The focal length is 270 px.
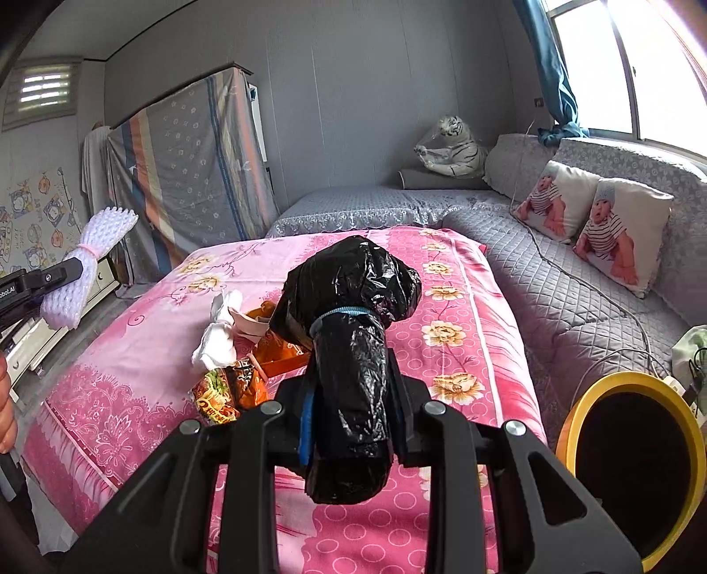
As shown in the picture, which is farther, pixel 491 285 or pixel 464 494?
pixel 491 285

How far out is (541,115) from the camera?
140.1 cm

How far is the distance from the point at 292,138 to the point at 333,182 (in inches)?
21.57

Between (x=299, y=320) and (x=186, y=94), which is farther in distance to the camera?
(x=186, y=94)

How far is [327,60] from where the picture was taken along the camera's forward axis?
1698 millimetres

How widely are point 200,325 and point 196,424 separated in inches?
14.33

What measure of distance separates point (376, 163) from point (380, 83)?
733 millimetres

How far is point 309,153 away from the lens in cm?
212.6

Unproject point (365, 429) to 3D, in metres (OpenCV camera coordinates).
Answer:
(0.004, 0.044, 0.075)

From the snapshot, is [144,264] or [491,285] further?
[144,264]

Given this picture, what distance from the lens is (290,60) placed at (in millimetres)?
1688

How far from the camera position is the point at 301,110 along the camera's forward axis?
1936 mm

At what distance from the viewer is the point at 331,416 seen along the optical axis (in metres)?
0.079

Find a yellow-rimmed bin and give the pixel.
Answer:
[632,468]

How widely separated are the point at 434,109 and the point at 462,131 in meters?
0.376

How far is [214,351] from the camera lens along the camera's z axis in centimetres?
26.0

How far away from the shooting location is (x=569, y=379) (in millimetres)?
396

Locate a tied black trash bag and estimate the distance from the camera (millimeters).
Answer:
(351, 326), 104 millimeters

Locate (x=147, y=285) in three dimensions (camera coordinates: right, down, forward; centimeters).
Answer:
(-201.0, -1.8, 210.2)
